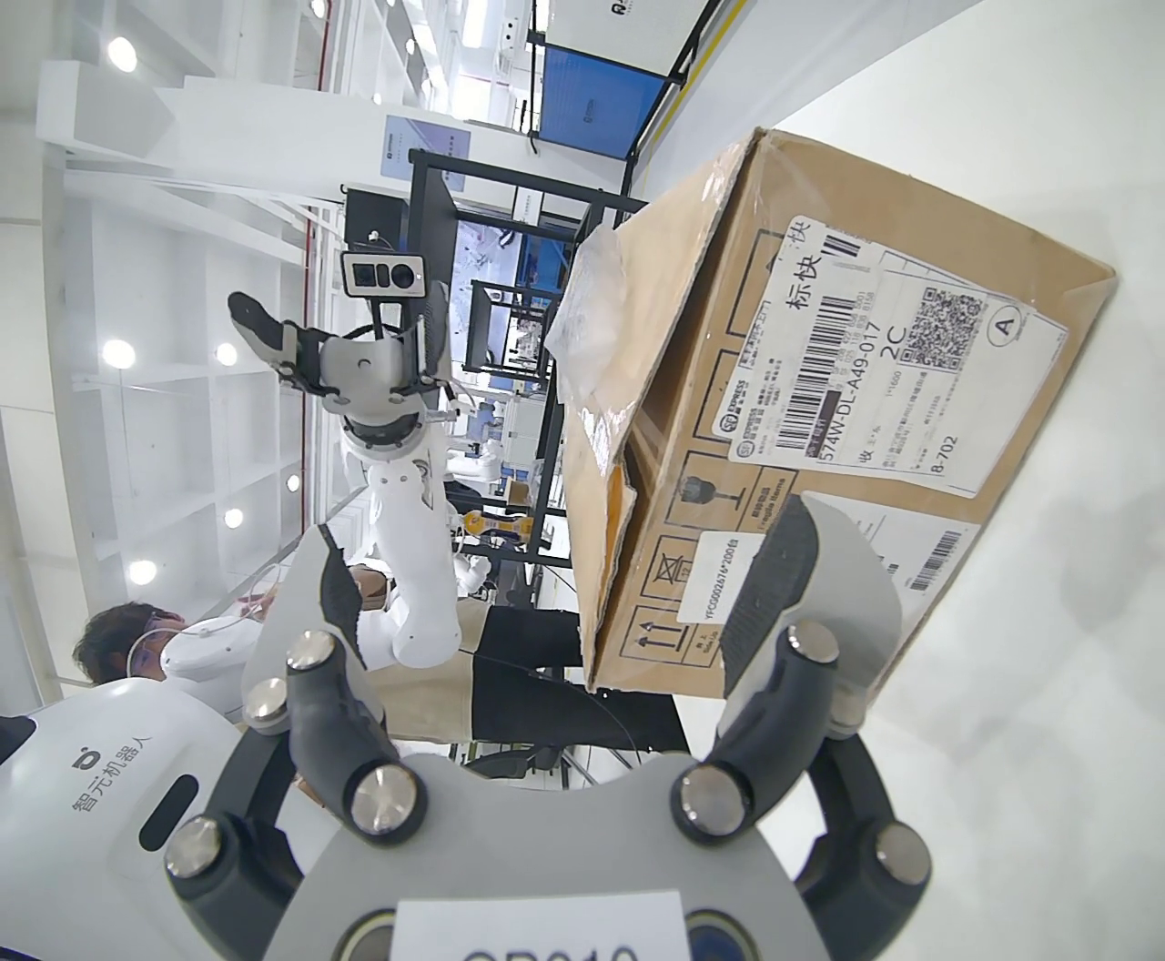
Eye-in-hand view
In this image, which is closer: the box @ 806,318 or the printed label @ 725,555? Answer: the box
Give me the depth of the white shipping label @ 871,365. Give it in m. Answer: 0.161 m
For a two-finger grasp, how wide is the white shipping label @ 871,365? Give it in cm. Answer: 8.0 cm
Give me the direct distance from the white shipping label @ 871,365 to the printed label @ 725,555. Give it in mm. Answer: 94 mm
